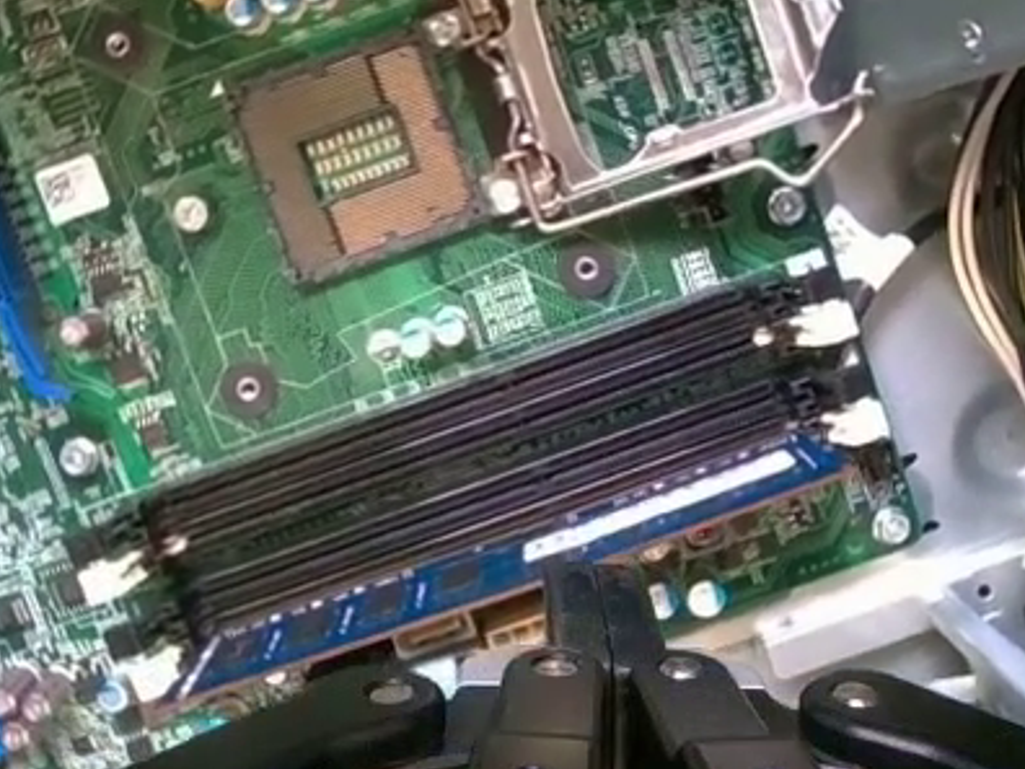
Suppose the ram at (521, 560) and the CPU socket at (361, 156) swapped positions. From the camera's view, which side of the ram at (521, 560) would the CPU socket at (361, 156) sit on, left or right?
right
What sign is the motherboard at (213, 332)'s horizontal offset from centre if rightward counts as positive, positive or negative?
negative
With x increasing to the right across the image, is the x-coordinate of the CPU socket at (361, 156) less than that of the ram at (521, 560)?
yes
